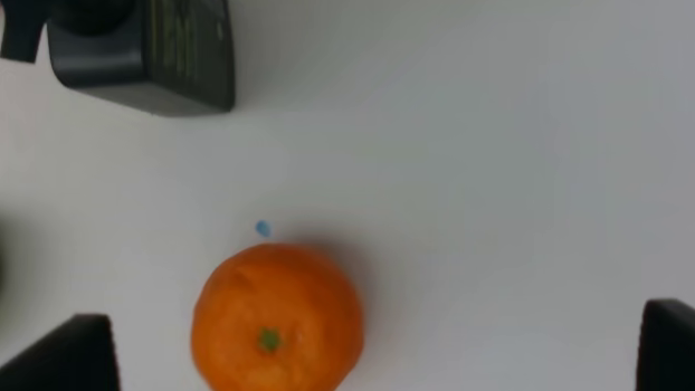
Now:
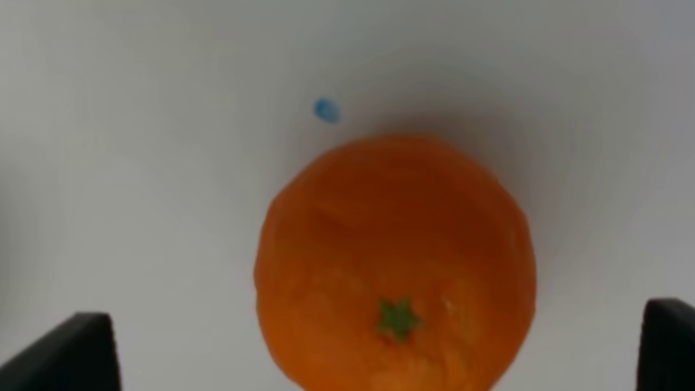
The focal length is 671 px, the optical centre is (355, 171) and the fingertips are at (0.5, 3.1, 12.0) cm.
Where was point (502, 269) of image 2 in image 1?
[335, 321]
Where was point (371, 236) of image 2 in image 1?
[262, 289]
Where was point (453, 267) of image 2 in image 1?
[304, 313]
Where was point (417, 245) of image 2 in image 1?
[287, 298]
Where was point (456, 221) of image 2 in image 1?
[314, 291]
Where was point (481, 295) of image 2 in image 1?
[317, 331]
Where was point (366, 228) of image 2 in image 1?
[260, 285]
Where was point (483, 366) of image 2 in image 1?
[315, 377]
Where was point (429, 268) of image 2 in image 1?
[290, 311]
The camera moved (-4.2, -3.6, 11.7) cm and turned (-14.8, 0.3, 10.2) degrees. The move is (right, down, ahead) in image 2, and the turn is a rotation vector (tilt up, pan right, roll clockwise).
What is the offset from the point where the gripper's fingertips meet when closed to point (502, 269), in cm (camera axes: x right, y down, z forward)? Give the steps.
In image 1: (335, 321)
Lens distortion: small
Without the rotation = (335, 321) rotated by (14.8, -0.3, -10.2) degrees = (343, 148)
Parallax in x = 343 - 502 = -159 px
Pixels from centre = 343 - 355 = -12 px
Depth = (focal length * move right - pixels from centre * move ahead) / parallax = (671 * (-4.2) - (-12) * 11.7) / (-159) = (-2818.2 - (-140.4)) / (-159) = -2677.8 / (-159) = 16.8 cm
Right of the camera = (x - centre x) * depth / focal length = (502 - 355) * 16.8 / 671 = 3.7 cm
Down from the camera = (y - centre y) * depth / focal length = (269 - 171) * 16.8 / 671 = 2.5 cm
Offset = (right, down, depth) - fingertips = (3.7, 2.5, 16.8) - (0.5, 3.1, 12.0) = (3.2, -0.6, 4.8) cm
Would closing now pinch that exact spot? no
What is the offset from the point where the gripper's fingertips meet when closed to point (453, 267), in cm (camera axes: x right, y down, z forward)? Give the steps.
In image 1: (304, 313)
Lens distortion: small
Without the rotation = (304, 313) rotated by (14.8, -0.3, -10.2) degrees = (312, 145)
Parallax in x = 312 - 453 = -141 px
Pixels from centre = 312 - 355 = -43 px
Depth = (focal length * move right - pixels from centre * move ahead) / parallax = (671 * (-4.2) - (-43) * 11.7) / (-141) = (-2818.2 - (-503.1)) / (-141) = -2315.1 / (-141) = 16.4 cm
Right of the camera = (x - centre x) * depth / focal length = (453 - 355) * 16.4 / 671 = 2.4 cm
Down from the camera = (y - centre y) * depth / focal length = (267 - 171) * 16.4 / 671 = 2.3 cm
Offset = (right, down, depth) - fingertips = (2.4, 2.3, 16.4) - (0.5, 3.1, 12.0) = (1.9, -0.8, 4.4) cm
Would closing now pinch that exact spot? no
